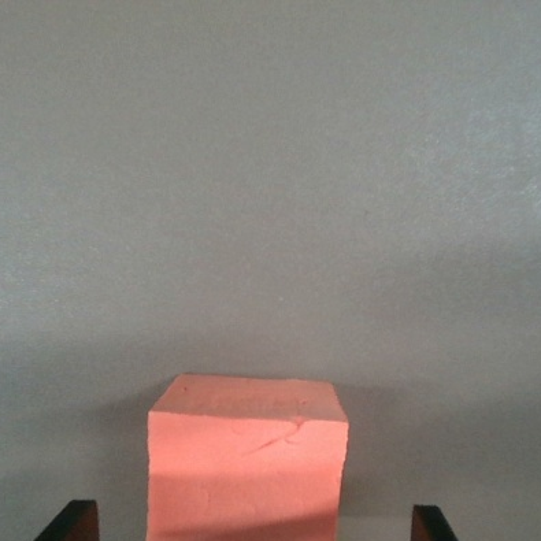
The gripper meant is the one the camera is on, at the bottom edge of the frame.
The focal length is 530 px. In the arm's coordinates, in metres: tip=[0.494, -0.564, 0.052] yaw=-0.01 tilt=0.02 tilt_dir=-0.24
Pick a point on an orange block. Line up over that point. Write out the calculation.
Orange block: pixel (247, 452)
Spot straight below the gripper: (256, 527)
Offset right in the image ≈ -0.002 m
Offset up in the image ≈ 0.025 m
Image right, in the arm's axes = (cos(yaw), sin(yaw)) = (cos(-0.01), sin(-0.01)) = (1.000, -0.010)
Image up, in the arm's axes = (-sin(yaw), cos(yaw)) = (0.010, 1.000)
Move = offset right × image right + offset up × image up = -0.002 × (1.000, -0.010) + 0.025 × (0.010, 1.000) = (-0.002, 0.025) m
New position = tip + move = (0.494, -0.564) + (-0.002, 0.025) = (0.492, -0.539) m
Distance to move = √((-0.002)² + 0.025²) = 0.025 m
Lined up already (within 0.02 m)? 0.025 ≥ 0.02, so no
